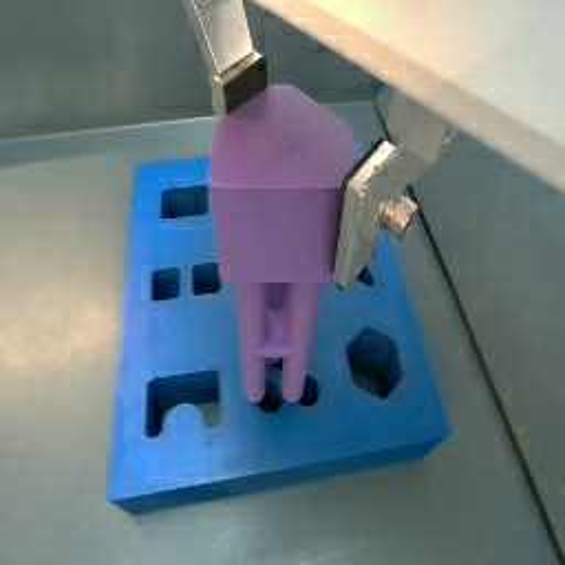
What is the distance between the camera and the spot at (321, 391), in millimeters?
It's 244 mm away.
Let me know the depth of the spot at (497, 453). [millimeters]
Roughly 279 mm.
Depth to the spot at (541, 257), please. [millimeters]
Approximately 281 mm.
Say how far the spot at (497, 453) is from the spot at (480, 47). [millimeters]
I'd say 295 mm.
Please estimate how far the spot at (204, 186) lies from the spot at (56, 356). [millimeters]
Approximately 173 mm.
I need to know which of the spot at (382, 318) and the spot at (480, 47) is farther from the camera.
That's the spot at (382, 318).
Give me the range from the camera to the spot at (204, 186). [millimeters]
Approximately 327 mm.
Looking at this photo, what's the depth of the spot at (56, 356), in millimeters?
Close to 299 mm.
